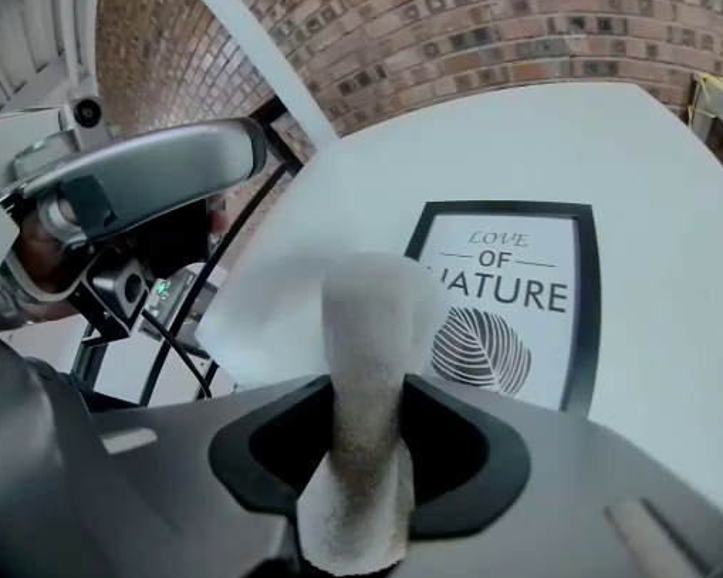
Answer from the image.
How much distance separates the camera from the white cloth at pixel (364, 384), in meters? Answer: 0.092 m
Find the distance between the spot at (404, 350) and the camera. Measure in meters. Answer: 0.095 m
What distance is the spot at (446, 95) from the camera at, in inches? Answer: 19.4 in
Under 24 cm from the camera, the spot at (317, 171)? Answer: nope
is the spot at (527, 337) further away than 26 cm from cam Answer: nope
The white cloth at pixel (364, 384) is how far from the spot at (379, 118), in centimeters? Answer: 87.8 cm
